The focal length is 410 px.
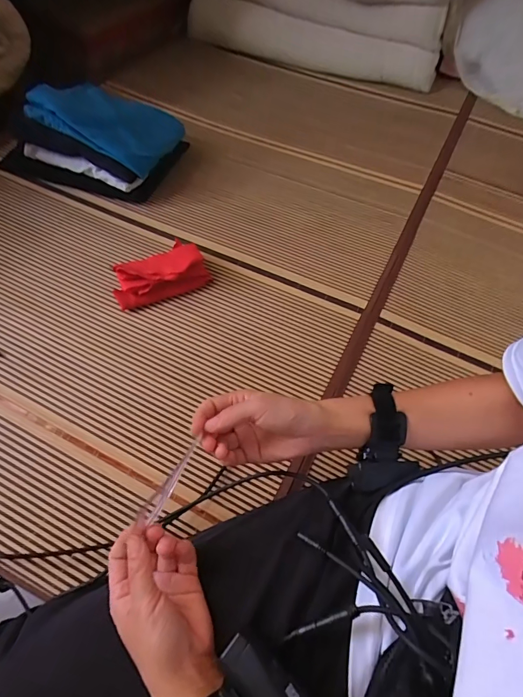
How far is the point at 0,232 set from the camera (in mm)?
774

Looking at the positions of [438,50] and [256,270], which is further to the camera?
[438,50]

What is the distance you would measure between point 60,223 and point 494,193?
0.905 m

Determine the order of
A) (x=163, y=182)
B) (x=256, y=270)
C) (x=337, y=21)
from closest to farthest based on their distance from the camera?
1. (x=256, y=270)
2. (x=163, y=182)
3. (x=337, y=21)

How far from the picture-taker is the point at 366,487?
412mm

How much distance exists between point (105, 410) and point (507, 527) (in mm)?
503

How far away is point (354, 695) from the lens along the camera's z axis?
12.25 inches

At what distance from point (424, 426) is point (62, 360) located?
521 millimetres

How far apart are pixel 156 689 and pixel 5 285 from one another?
66.5 cm

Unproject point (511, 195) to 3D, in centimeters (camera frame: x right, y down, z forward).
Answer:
(54.1, -32.9, 88.8)

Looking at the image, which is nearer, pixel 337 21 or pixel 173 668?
pixel 173 668

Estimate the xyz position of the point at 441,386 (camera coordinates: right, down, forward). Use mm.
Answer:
(184, 40, 414)

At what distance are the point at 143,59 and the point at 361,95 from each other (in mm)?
636

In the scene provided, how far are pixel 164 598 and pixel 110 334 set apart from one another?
0.432 m

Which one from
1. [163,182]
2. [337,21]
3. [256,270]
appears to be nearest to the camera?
[256,270]

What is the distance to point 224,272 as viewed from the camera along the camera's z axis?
0.727 m

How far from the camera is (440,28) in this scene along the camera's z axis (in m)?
1.071

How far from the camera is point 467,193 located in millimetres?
887

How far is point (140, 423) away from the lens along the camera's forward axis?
581 millimetres

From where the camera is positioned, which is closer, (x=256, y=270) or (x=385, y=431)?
(x=385, y=431)

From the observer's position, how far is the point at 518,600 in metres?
0.229

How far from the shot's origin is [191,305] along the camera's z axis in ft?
2.260

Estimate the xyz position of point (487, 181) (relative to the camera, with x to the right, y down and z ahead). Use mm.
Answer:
(495, -365, 903)
